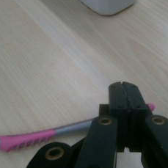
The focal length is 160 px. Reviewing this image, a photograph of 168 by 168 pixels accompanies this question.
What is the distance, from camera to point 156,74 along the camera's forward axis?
0.152 m

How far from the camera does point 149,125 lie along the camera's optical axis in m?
0.064

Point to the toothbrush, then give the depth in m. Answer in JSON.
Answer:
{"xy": [25, 139], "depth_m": 0.125}

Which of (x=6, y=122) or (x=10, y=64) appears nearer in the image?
(x=6, y=122)

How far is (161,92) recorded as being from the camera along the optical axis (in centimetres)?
14.3

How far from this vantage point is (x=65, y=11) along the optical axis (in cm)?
19.7

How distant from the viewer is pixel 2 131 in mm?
136

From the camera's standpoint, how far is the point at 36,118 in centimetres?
13.9

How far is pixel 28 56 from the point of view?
6.65 inches

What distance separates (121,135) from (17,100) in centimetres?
10.5

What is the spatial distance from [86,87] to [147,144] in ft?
0.293

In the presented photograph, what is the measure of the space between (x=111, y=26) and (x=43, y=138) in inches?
5.44

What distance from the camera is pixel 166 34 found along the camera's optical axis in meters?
0.176

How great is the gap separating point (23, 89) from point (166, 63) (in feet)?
0.467

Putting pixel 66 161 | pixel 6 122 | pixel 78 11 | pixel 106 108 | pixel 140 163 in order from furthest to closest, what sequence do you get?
pixel 78 11 → pixel 6 122 → pixel 140 163 → pixel 106 108 → pixel 66 161

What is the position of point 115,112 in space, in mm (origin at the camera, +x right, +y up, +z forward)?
(15, -14, 76)

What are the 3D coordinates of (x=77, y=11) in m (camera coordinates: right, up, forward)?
(-0.007, 0.089, 0.198)
